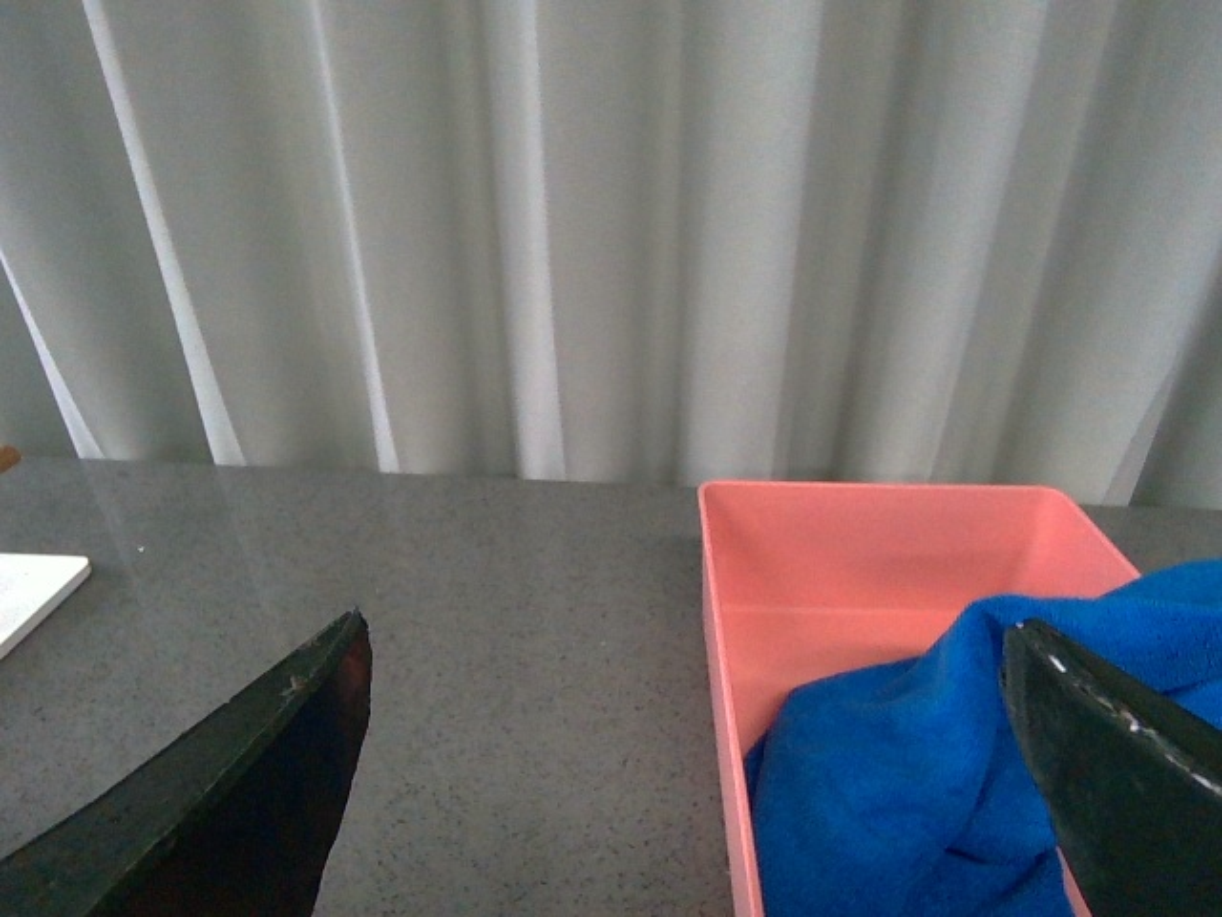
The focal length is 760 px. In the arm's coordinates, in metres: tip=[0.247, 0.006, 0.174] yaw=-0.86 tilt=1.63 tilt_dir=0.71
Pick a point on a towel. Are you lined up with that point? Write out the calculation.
Towel: at (938, 782)
Going straight down, the gripper lands: below the image
Gap right in the image: about 0.139 m
Gap up in the image: about 0.167 m
Image right, in the arm's axes = (cos(yaw), sin(yaw)) = (cos(-0.86), sin(-0.86)) = (0.652, -0.758)
Image up, in the arm's axes = (-sin(yaw), cos(yaw)) = (0.758, 0.652)
Move = gap right * image right + gap up * image up = 0.139 * (0.652, -0.758) + 0.167 * (0.758, 0.652) = (0.217, 0.004) m
New position = tip + move = (0.247, 0.006) + (0.217, 0.004) = (0.464, 0.010) m
Distance to move = sqrt(0.217^2 + 0.004^2) = 0.217 m
Lined up (within 0.02 m)? 0.217 >= 0.02, so no
